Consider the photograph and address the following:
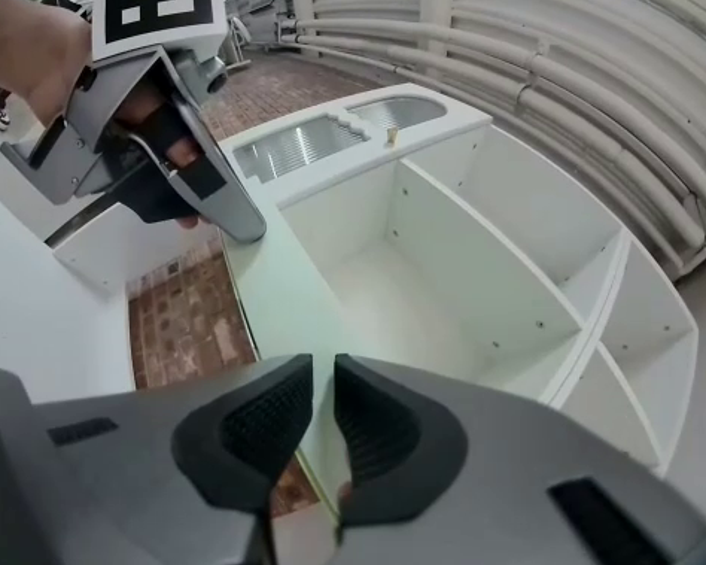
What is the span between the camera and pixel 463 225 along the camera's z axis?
33.4 centimetres

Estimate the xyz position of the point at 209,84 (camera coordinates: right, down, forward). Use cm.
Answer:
(-9.2, -12.9, 9.5)

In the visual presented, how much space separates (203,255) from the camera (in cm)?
63.9

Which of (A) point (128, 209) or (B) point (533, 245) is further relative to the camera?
(B) point (533, 245)

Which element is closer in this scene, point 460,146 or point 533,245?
point 460,146

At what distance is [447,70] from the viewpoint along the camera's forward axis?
872 millimetres

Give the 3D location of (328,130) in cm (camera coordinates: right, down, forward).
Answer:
(-4.6, -32.0, 40.9)

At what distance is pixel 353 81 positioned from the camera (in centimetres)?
132.6

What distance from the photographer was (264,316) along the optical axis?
0.130 meters

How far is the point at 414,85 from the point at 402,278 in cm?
57.8

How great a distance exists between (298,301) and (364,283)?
40.0 centimetres

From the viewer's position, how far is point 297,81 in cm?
136.4

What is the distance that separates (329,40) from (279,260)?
7.580 feet

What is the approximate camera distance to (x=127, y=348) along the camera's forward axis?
42.3cm

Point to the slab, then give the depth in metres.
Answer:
[274, 315], 0.130 metres

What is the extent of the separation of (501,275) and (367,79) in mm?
1854

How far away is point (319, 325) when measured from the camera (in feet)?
0.427
